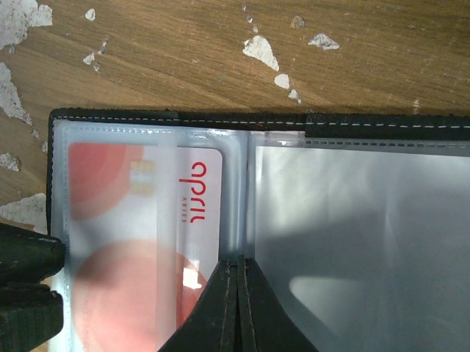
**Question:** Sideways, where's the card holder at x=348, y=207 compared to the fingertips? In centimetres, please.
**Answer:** It comes to 3 cm to the right.

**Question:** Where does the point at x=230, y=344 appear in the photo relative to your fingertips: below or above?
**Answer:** The point at x=230, y=344 appears below the fingertips in the photo.

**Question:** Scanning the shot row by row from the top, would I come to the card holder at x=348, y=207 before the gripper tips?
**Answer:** Yes.

